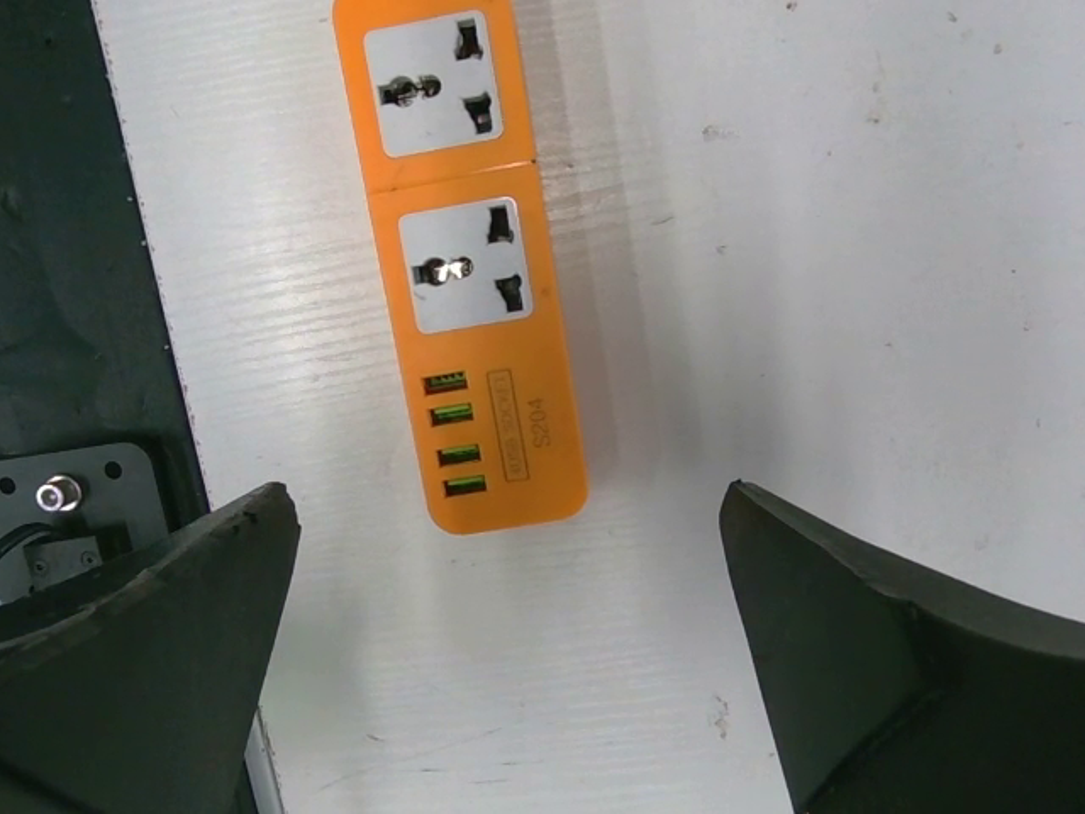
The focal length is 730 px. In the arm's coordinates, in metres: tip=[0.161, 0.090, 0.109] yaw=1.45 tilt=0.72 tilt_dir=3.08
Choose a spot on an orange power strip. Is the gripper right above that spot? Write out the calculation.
Orange power strip: pixel (428, 50)
Spot straight below the gripper: (527, 438)
Offset right in the image ≈ -0.026 m
Offset up in the image ≈ 0.107 m
Image right, in the arm's axes = (cos(yaw), sin(yaw)) = (cos(1.45), sin(1.45)) = (0.121, 0.993)
Image up, in the arm's axes = (-sin(yaw), cos(yaw)) = (-0.993, 0.121)
Move = offset right · image right + offset up · image up = -0.026 · (0.121, 0.993) + 0.107 · (-0.993, 0.121) = (-0.109, -0.013) m
New position = tip + move = (0.161, 0.090) + (-0.109, -0.013) = (0.052, 0.077) m
Length of the move = √((-0.109)² + (-0.013)²) = 0.110 m
Lined up (within 0.02 m)? 0.110 ≥ 0.02, so no
